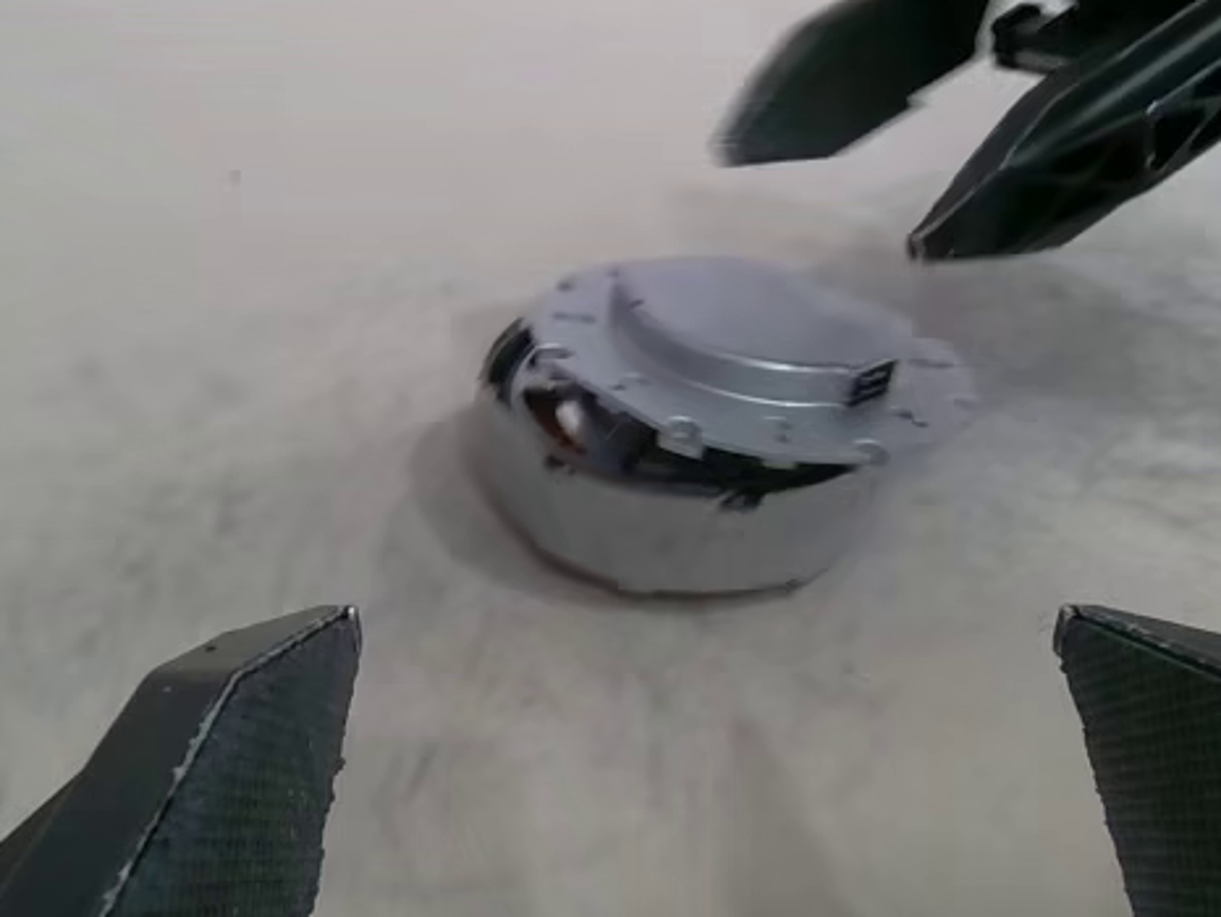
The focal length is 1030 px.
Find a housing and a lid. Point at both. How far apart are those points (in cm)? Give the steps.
Housing: at (672, 509), depth ≈ 18.4 cm
Lid: at (748, 365), depth ≈ 18.5 cm
Offset in the image plane ≈ 2.9 cm
Depth offset = 18.5 - 18.4 = 0.1 cm
Total distance = sqrt(offset in the image plane^2 + depth offset^2) = sqrt(2.9^2 + 0.1^2) = 2.9 cm
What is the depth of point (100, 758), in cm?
6.8
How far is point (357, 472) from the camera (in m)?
0.233
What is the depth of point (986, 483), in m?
0.239
